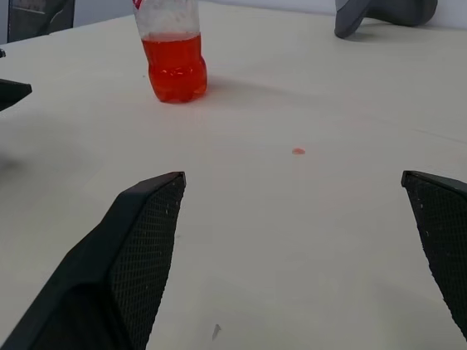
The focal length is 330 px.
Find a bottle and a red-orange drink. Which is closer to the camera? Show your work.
Bottle: at (164, 1), depth ≈ 28.9 cm
Red-orange drink: at (177, 68), depth ≈ 32.2 cm
Compare the depths: 28.9 < 32.2
Answer: bottle
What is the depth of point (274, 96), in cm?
36.1
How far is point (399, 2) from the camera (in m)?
0.540
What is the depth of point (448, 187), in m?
0.081
